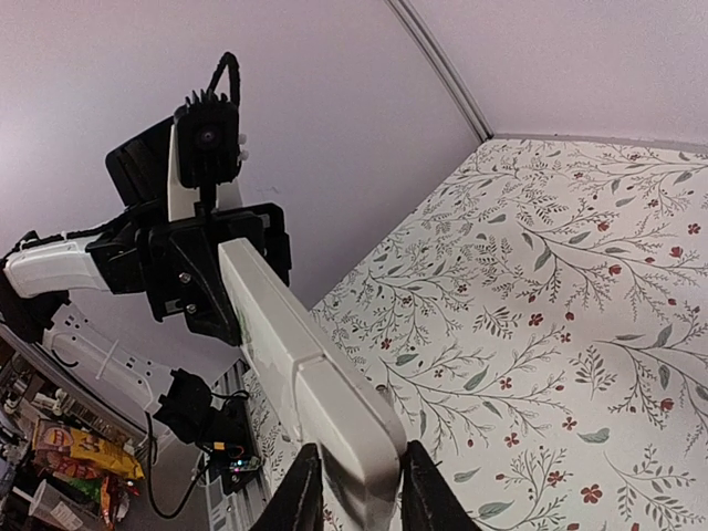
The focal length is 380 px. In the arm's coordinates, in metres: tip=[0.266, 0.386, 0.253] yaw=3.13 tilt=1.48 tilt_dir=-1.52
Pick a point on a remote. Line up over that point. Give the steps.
Remote: at (277, 321)
Spot straight below the gripper: (360, 456)
Error right in the image ≈ -0.012 m
Error up in the image ≈ 0.040 m
Image right, in the arm's axes = (cos(yaw), sin(yaw)) = (cos(3.13), sin(3.13)) = (-1.000, 0.012)
Image up, in the arm's axes = (-sin(yaw), cos(yaw)) = (-0.012, -1.000)
Move = error right · image right + error up · image up = -0.012 · (-1.000, 0.012) + 0.040 · (-0.012, -1.000) = (0.012, -0.040) m
Goal = tip + move = (0.266, 0.386) + (0.012, -0.040) = (0.278, 0.346) m
Length of the move = √(0.012² + (-0.040)²) = 0.042 m
Lined up before the move (within 0.02 m)? 0.042 ≥ 0.02, so no
